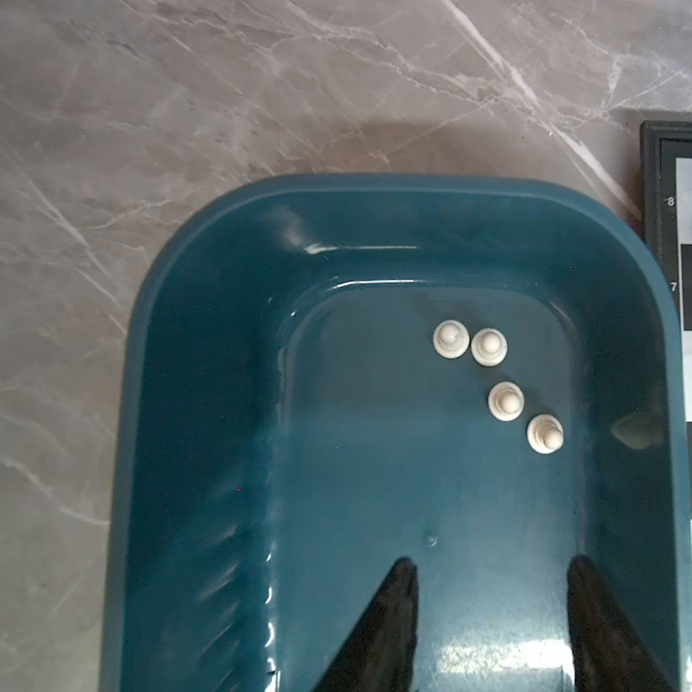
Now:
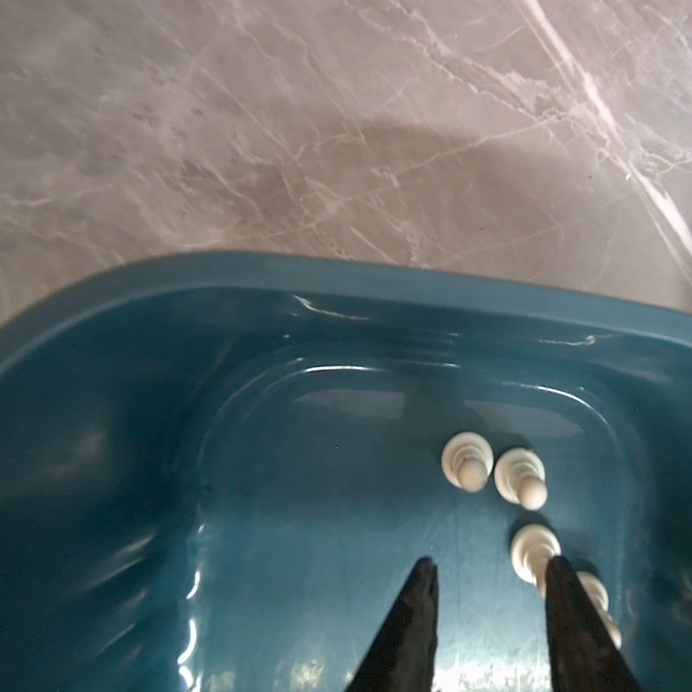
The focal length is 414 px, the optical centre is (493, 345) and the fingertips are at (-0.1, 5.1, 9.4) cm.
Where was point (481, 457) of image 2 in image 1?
[460, 335]
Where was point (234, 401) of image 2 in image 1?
[297, 313]
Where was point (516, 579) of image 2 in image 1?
[493, 423]
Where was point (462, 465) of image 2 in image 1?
[447, 341]
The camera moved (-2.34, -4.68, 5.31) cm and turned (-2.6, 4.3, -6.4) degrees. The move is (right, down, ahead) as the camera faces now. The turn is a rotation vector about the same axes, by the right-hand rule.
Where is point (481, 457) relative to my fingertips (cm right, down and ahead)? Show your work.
Match in image 1: (460, 335)
Lens distortion: small
Without the rotation = (460, 335) rotated by (2.6, -4.3, 6.4) degrees = (431, 311)
Parallax in y = 311 − 457 = -146 px
Pixels from centre = 311 − 345 = -34 px
Depth = (focal length × move down − pixels from centre × move ahead) ÷ parallax = (414 × (-4.68) − (-34) × 5.31) ÷ (-146) = (-1937.52 − (-180.54)) ÷ (-146) = -1756.98 ÷ (-146) = 12.0 cm
Right of the camera ≈ -0.3 cm
Down from the camera ≈ 3.1 cm
From the fingertips = (right, down, depth) − fingertips = (-0.3, 3.1, 12.0) − (-0.1, 5.1, 9.4) = (-0.2, -2.0, 2.6) cm
Would the fingertips close on that exact spot? no
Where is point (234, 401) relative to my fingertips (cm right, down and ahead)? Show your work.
Match in image 1: (297, 313)
Lens distortion: small
Without the rotation = (297, 313) rotated by (2.6, -4.3, 6.4) degrees = (262, 268)
Parallax in y = 268 − 401 = -133 px
Pixels from centre = 268 − 345 = -77 px
Depth = (focal length × move down − pixels from centre × move ahead) ÷ parallax = (414 × (-4.68) − (-77) × 5.31) ÷ (-133) = (-1937.52 − (-408.87)) ÷ (-133) = -1528.65 ÷ (-133) = 11.5 cm
Right of the camera = (x − centre x) × depth ÷ focal length = (234 − 493) × 11.5 ÷ 414 = -7.2 cm
Down from the camera = (y − centre y) × depth ÷ focal length = (401 − 345) × 11.5 ÷ 414 = 1.6 cm
From the fingertips = (right, down, depth) − fingertips = (-7.2, 1.6, 11.5) − (-0.1, 5.1, 9.4) = (-7.1, -3.5, 2.1) cm
Would the fingertips close on that exact spot? no
